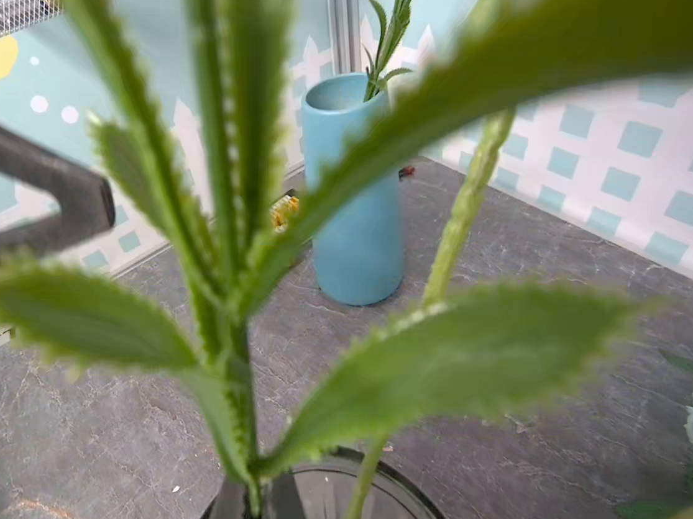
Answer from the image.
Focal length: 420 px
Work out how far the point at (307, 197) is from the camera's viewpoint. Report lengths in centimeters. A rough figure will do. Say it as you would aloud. Seven centimetres
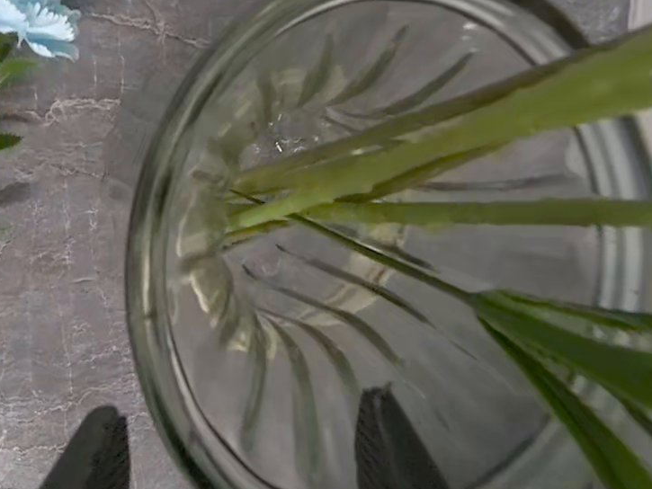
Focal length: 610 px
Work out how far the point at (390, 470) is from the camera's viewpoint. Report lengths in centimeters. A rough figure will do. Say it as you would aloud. Ten centimetres
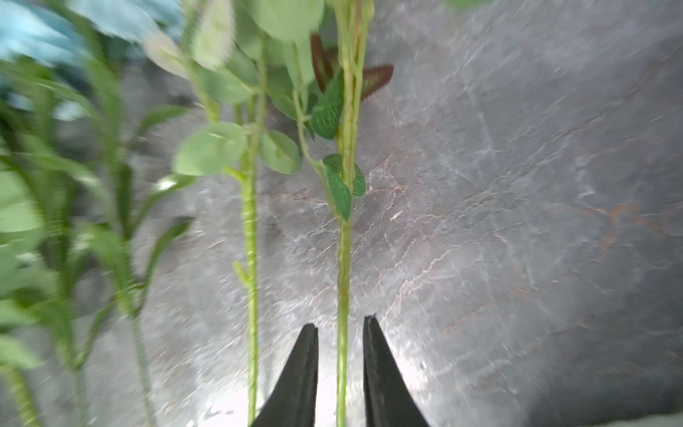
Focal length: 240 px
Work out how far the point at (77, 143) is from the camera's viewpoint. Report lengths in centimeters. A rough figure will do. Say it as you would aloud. Sixteen centimetres
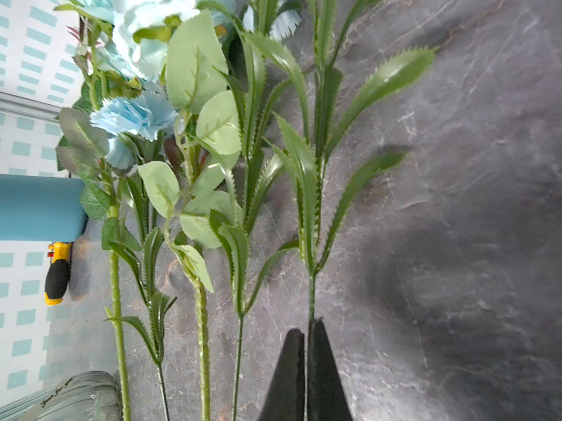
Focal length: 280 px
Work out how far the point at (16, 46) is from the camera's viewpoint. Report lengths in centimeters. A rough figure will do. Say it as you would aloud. Fifty-one centimetres
